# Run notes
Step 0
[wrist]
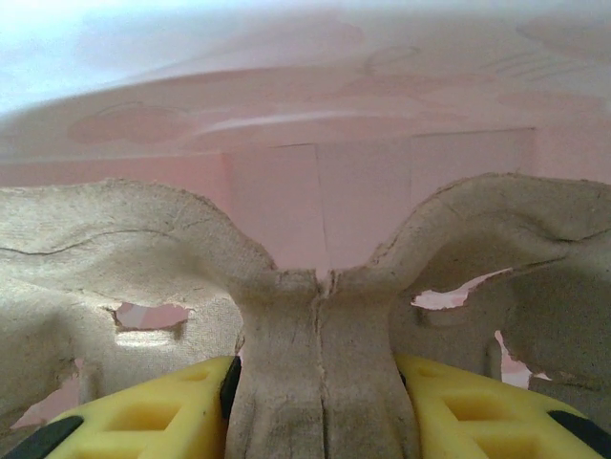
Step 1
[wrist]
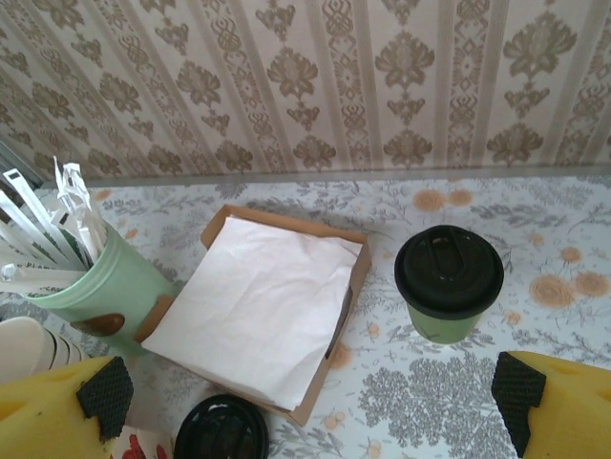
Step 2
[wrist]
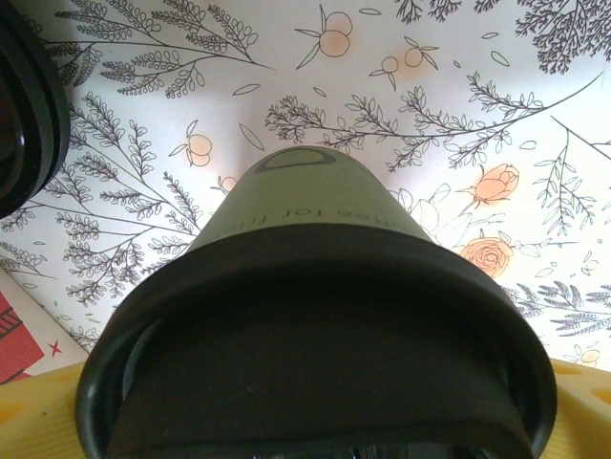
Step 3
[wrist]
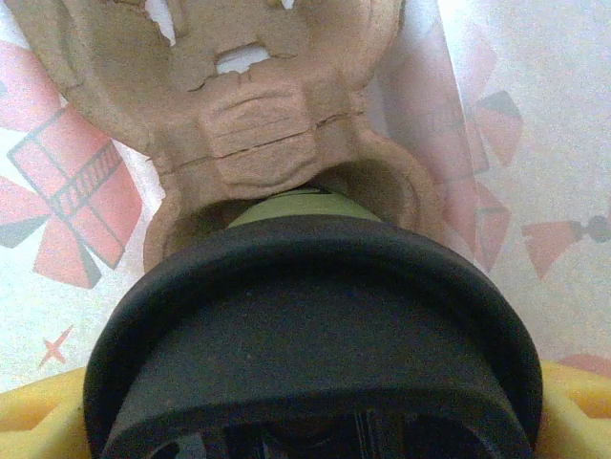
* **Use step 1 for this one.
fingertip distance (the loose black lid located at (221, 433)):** 0.327 m
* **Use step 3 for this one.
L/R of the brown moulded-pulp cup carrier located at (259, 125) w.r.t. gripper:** left
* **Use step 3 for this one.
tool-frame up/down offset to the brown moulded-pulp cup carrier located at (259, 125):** up 0.050 m
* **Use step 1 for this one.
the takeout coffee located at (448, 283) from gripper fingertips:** 0.237 m
